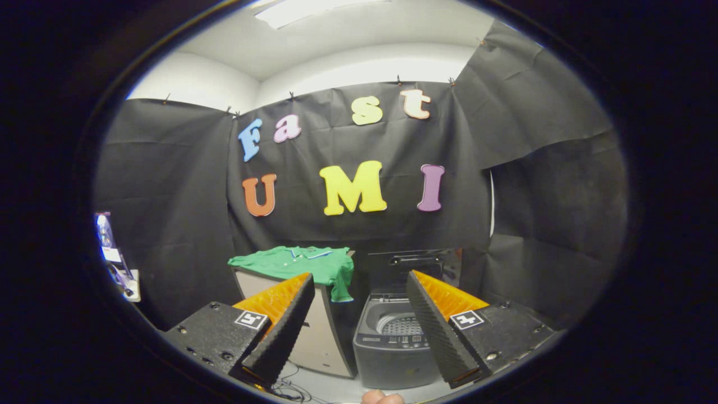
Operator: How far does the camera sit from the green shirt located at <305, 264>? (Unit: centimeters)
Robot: Its depth is about 52.8 centimeters.
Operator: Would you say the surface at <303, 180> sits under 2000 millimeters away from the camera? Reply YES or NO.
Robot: YES
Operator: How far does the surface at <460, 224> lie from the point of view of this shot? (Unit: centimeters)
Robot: 91.3 centimeters, roughly.
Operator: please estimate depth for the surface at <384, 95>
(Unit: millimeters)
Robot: About 959 millimeters.
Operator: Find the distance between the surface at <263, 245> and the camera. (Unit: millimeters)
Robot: Close to 1110 millimeters.
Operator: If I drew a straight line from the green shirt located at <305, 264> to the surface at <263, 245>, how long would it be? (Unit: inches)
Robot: Just about 31.2 inches.
